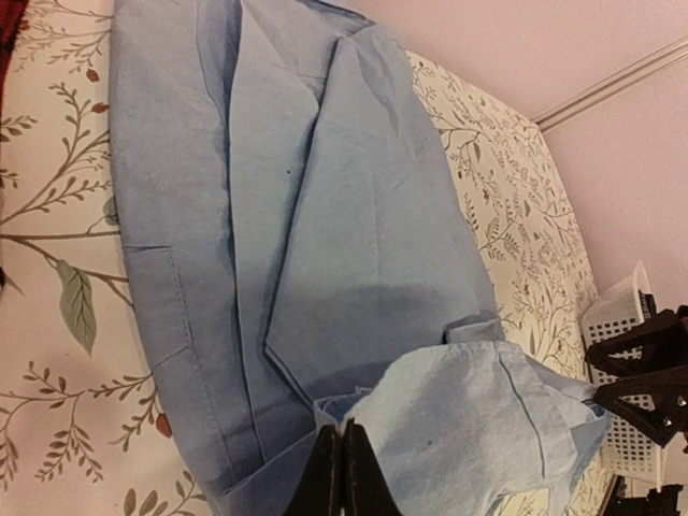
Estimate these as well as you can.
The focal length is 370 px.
Operator: Give me the range from the camera to the spot at <367, 182>. Reply in plain English.
Robot: Estimated at 22.8 centimeters.
Operator: Estimate, in the real 3D scene, the distance from the spot at <125, 200> to the spot at <255, 208>. Reply in plain English.
Robot: About 6.4 centimeters.
Operator: Next, the distance between the spot at <367, 182> and the spot at <214, 371>. Reply in plain English.
Robot: It's about 14.5 centimeters.
Operator: For this image, determine the depth of the spot at <125, 200>. Reply in plain English.
Robot: It's 14.2 centimeters away.
Operator: Tell me if the spot at <212, 138> is beyond 40 centimeters from the camera. (Y/N)
Robot: N
Operator: The spot at <214, 371> is how far from the camera? Reply in plain English.
Robot: Estimated at 14.4 centimeters.
Operator: distance camera the spot at <231, 369>
Reply in plain English.
Robot: 14.9 centimeters.
Operator: which is deeper the spot at <255, 208> or the spot at <550, 183>
Reply in plain English.
Robot: The spot at <550, 183> is the more distant one.
